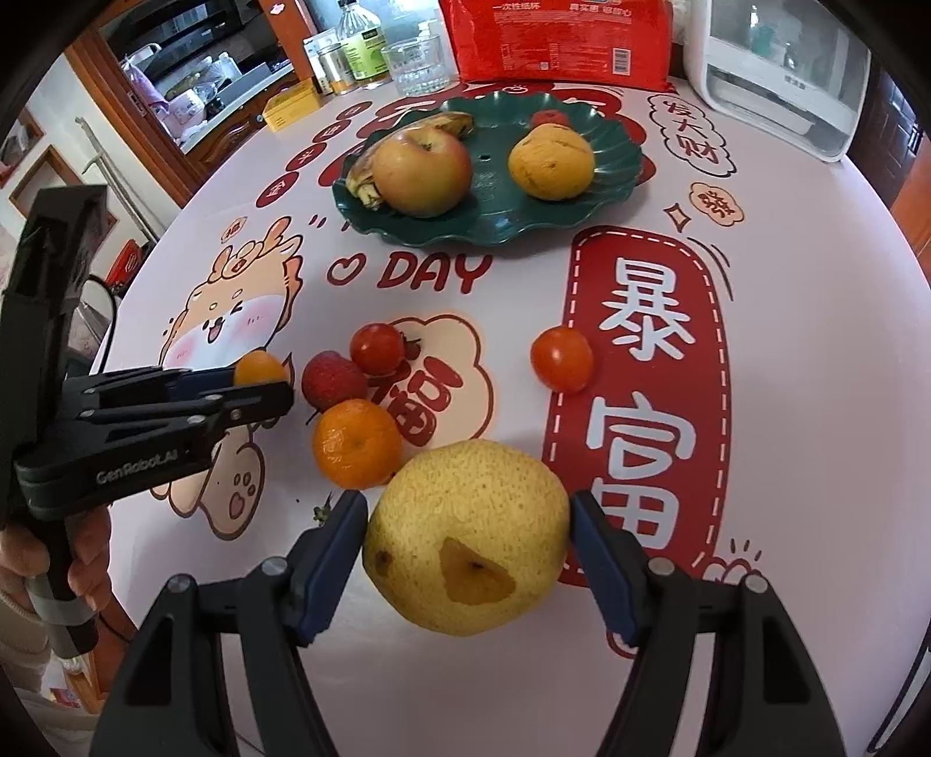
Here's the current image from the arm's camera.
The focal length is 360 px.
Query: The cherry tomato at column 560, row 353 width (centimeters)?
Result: 2.7 cm
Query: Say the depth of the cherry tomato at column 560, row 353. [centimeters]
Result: 14.8 cm
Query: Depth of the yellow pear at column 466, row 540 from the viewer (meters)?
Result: 0.094 m
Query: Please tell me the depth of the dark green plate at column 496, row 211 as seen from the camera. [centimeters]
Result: 21.2 cm
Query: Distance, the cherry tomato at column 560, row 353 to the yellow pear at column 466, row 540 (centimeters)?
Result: 8.9 cm
